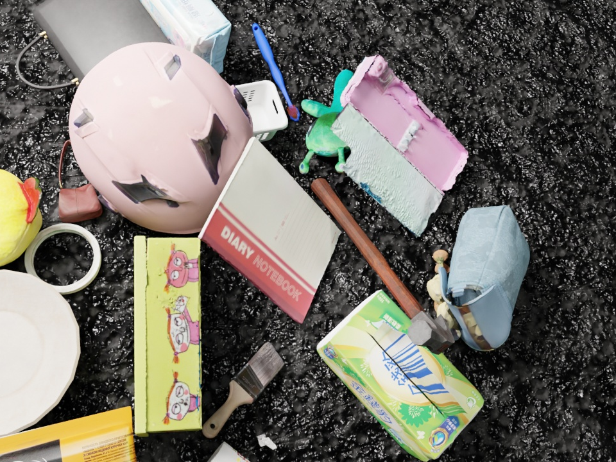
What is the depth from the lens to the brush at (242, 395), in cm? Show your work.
Edges: (277, 352), (203, 433)
Real size across the line of sight ≈ 13.5 cm
Apparent size = sqrt((277 - 203)^2 + (433 - 352)^2) = 110 px
Focal length ≈ 590 px
Distance from the camera = focal length * real size / apparent size = 590 * 13.5 / 110 = 72.4 cm
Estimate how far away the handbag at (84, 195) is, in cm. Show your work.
Edges: (65, 141), (93, 218)
Real size across the line of sight ≈ 11.1 cm
Apparent size = sqrt((93 - 65)^2 + (218 - 141)^2) = 82 px
Distance from the camera = focal length * real size / apparent size = 590 * 11.1 / 82 = 79.9 cm
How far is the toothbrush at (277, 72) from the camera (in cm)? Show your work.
Edges: (254, 22), (297, 121)
Real size across the line of sight ≈ 16.6 cm
Apparent size = sqrt((297 - 254)^2 + (121 - 22)^2) = 108 px
Distance from the camera = focal length * real size / apparent size = 590 * 16.6 / 108 = 90.7 cm
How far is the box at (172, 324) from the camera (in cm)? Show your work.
Edges: (168, 237), (167, 431)
Real size across the line of sight ≈ 23.0 cm
Apparent size = sqrt((168 - 167)^2 + (431 - 237)^2) = 194 px
Distance from the camera = focal length * real size / apparent size = 590 * 23.0 / 194 = 69.9 cm
